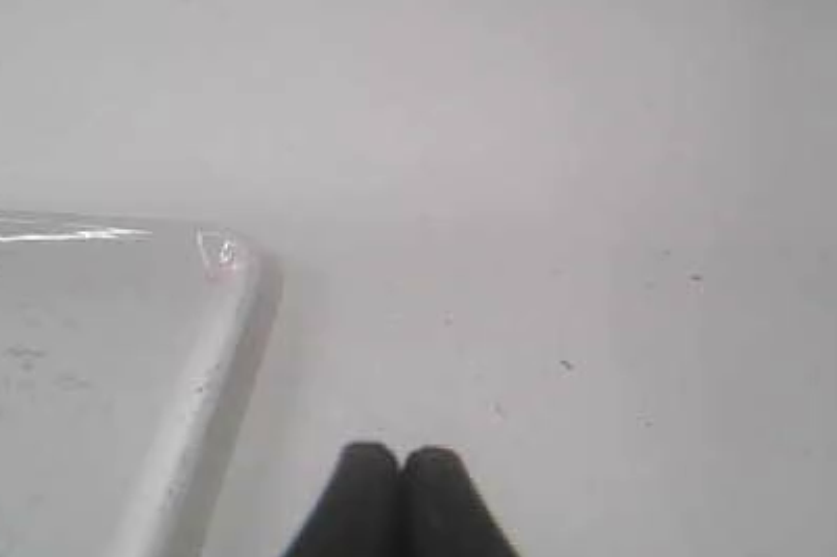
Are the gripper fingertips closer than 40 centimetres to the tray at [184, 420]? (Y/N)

Y

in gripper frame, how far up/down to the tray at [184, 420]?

down by 10.3 centimetres

